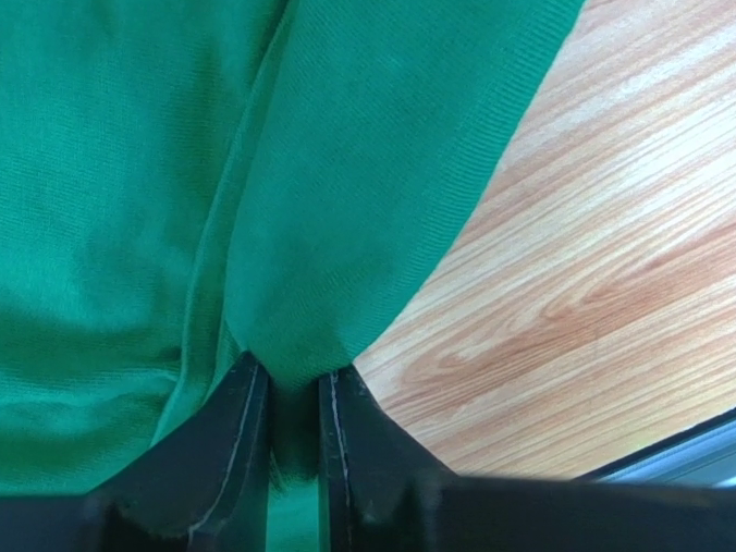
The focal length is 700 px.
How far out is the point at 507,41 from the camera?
0.12m

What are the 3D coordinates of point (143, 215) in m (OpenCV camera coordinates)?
(-0.045, -0.012, 0.138)

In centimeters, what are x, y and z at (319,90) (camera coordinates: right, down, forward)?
(-0.9, -3.3, 12.5)

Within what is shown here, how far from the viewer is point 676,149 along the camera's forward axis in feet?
0.53

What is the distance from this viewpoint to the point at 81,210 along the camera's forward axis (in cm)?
13.3

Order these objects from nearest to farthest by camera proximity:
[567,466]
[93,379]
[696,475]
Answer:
1. [93,379]
2. [567,466]
3. [696,475]

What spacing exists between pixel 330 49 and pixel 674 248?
10.5 cm

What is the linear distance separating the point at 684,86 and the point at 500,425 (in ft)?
0.33

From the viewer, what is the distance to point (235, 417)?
10.3cm

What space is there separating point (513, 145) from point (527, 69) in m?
0.03

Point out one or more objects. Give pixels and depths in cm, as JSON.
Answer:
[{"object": "green fabric", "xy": [388, 112], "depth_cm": 12.4}]

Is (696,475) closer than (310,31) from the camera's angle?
No

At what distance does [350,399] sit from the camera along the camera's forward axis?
11.3 cm

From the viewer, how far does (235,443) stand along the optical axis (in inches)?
3.65

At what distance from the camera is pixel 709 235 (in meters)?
0.18

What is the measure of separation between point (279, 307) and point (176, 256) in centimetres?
2.7

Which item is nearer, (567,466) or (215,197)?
(215,197)

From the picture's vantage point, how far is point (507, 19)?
0.12 metres
